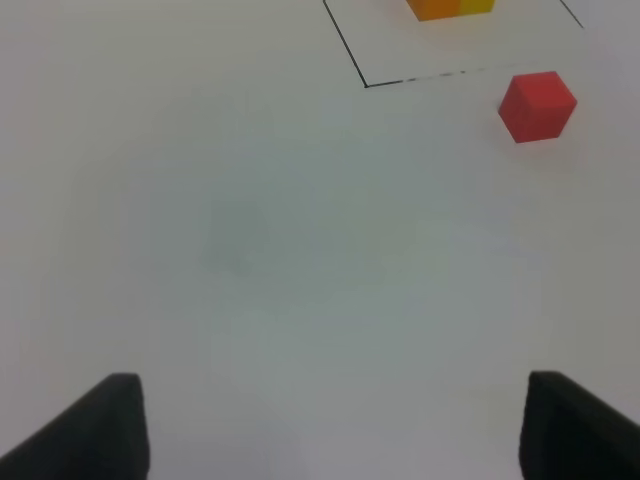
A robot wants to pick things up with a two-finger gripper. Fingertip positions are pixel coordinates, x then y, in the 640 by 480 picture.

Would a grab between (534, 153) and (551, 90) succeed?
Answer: Yes

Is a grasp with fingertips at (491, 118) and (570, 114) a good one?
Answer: Yes

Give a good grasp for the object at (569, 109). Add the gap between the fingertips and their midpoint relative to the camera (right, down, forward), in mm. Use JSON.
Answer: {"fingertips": [[491, 102], [569, 139]], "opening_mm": 71, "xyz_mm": [170, -103, 509]}

